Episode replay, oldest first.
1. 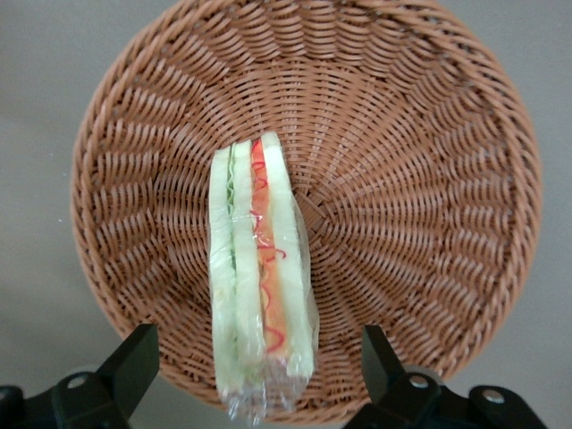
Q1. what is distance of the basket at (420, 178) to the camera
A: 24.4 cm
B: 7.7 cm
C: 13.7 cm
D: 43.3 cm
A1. A

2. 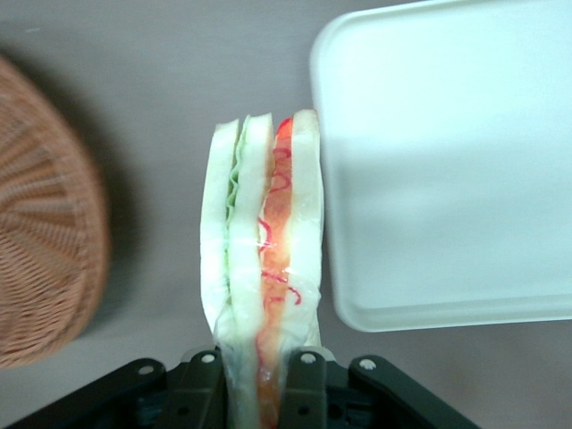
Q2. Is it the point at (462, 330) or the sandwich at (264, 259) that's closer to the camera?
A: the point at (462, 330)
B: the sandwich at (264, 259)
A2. B

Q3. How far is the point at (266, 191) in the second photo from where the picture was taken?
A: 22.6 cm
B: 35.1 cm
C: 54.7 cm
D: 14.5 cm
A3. D

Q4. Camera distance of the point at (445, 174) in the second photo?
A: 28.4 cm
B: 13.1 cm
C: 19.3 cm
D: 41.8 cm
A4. A

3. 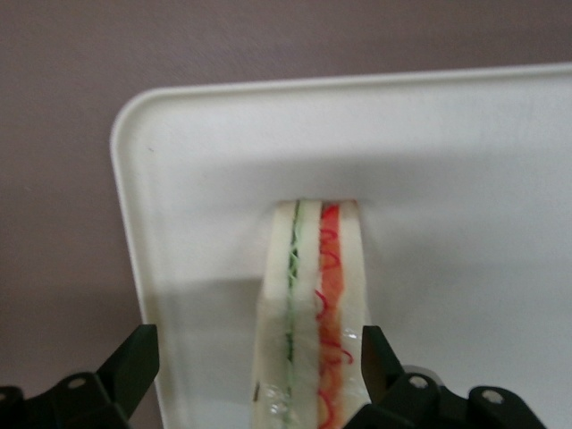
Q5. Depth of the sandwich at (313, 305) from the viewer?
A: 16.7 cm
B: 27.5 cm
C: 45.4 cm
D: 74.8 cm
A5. A

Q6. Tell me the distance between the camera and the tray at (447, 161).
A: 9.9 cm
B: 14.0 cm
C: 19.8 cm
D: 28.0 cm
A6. C

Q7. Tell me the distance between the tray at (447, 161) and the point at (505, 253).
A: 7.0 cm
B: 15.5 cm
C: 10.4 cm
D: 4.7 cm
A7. A

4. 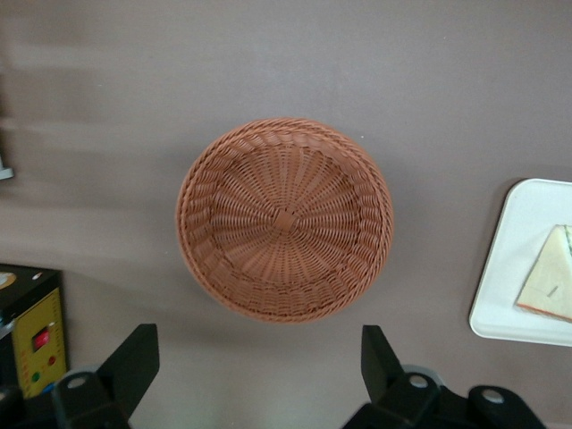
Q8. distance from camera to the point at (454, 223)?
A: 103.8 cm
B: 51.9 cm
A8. B

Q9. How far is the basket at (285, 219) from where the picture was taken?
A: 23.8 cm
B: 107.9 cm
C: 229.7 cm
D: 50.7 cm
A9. D

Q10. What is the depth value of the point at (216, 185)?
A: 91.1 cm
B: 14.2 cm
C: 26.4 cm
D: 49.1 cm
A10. D

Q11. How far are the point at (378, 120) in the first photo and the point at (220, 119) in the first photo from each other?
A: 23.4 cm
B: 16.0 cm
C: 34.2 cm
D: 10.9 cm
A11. D

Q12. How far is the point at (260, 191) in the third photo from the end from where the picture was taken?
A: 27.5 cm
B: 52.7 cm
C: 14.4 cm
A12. C

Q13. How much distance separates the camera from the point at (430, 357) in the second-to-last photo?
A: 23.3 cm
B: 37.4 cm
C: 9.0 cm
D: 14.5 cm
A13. A

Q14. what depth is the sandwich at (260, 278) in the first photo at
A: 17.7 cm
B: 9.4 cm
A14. A

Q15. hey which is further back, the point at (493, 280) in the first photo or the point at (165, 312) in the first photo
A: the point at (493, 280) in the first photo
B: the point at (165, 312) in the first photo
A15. B

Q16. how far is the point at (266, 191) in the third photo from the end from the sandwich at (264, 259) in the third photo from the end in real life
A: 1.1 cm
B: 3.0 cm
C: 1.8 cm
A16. B

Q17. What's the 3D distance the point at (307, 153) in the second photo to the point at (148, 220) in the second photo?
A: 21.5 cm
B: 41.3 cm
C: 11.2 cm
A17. A

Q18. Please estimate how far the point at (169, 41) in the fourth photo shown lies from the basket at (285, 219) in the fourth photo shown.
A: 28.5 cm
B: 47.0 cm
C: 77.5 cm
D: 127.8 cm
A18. A

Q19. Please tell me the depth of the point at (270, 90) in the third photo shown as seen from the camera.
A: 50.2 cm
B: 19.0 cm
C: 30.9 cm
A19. B

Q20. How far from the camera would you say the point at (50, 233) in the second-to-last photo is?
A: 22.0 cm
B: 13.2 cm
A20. A

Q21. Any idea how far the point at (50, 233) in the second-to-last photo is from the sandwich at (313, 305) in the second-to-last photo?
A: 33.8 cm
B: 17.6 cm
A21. B

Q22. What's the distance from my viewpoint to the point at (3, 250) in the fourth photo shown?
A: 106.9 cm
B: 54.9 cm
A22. B

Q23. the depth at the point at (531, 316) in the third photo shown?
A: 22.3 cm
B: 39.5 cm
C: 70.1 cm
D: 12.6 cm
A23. A

